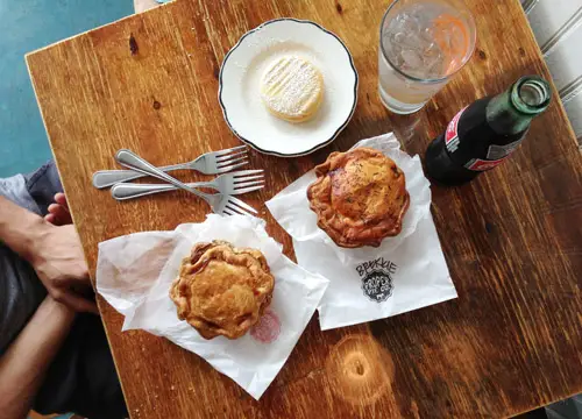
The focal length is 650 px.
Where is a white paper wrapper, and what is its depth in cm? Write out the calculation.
Pixel: (155, 310)
Edges: (99, 256), (304, 328)
Span in pixels = sqrt((304 - 99)^2 + (328 - 256)^2) = 217 px
Real span ≈ 25.4 cm
Distance = focal length * real span / span in pixels = 650 * 25.4 / 217 = 76.1 cm
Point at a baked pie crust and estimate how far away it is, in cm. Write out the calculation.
Pixel: (359, 197)
Edges: (335, 153), (381, 241)
Span in pixels = sqrt((381 - 335)^2 + (241 - 153)^2) = 99 px
Real span ≈ 11.1 cm
Distance = focal length * real span / span in pixels = 650 * 11.1 / 99 = 72.9 cm
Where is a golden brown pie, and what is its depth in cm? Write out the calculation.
Pixel: (222, 289)
Edges: (177, 306), (269, 270)
Span in pixels = sqrt((269 - 177)^2 + (306 - 270)^2) = 99 px
Real span ≈ 11.1 cm
Distance = focal length * real span / span in pixels = 650 * 11.1 / 99 = 72.9 cm
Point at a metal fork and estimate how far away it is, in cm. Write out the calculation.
Pixel: (197, 164)
Edges: (93, 180), (246, 156)
Span in pixels = sqrt((246 - 93)^2 + (180 - 156)^2) = 155 px
Real span ≈ 18.9 cm
Distance = focal length * real span / span in pixels = 650 * 18.9 / 155 = 79.3 cm
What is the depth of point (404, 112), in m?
0.800
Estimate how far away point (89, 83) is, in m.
0.817
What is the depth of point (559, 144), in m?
0.794
